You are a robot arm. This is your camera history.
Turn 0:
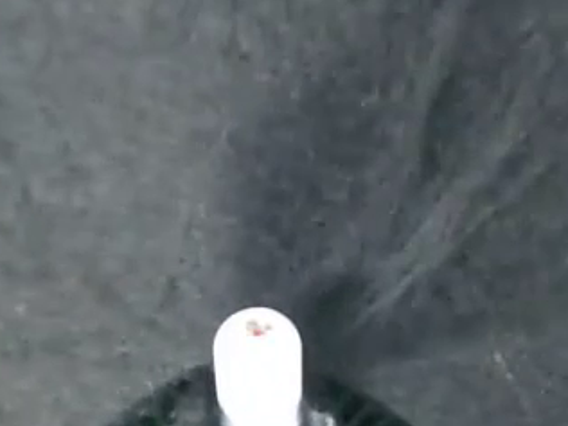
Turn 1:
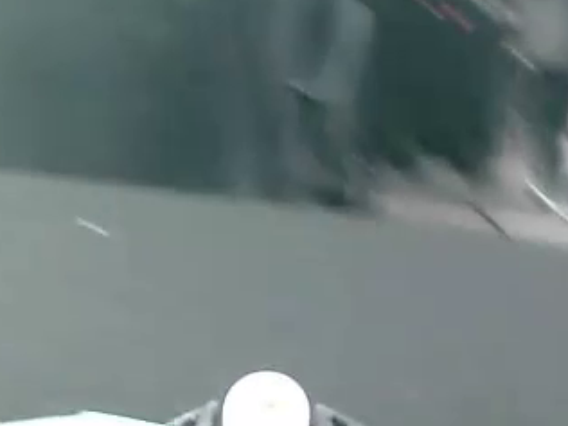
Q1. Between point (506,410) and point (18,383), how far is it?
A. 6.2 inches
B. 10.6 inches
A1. B. 10.6 inches

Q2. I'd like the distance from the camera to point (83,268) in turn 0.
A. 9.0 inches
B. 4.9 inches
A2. B. 4.9 inches

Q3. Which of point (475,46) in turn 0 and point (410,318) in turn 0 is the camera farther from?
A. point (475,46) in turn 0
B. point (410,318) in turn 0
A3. B. point (410,318) in turn 0

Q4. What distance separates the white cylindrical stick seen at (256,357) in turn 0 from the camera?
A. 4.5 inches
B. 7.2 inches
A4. A. 4.5 inches

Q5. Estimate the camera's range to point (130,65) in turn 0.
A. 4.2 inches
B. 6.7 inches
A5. A. 4.2 inches

